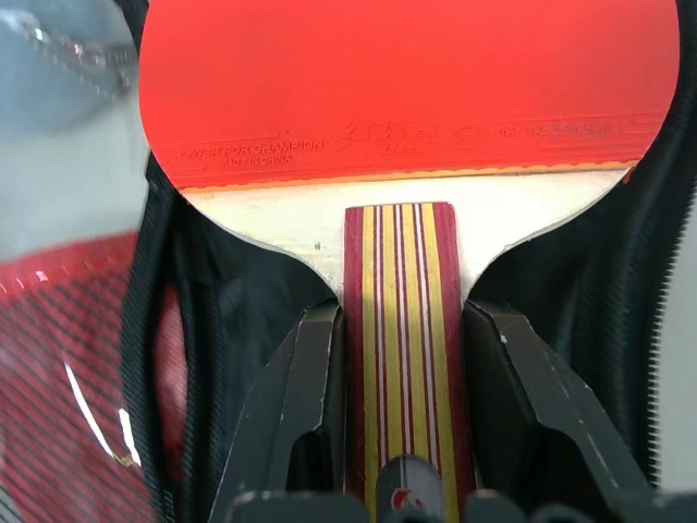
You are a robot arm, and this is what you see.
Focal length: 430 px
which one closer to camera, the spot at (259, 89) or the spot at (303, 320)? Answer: spot at (303, 320)
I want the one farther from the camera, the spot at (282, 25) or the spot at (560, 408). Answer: spot at (282, 25)
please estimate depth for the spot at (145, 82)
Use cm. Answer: 11.5
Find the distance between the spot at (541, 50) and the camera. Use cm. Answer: 10.5
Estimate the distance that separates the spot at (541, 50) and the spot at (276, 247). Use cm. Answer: 8.1
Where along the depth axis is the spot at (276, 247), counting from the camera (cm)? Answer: 10.3
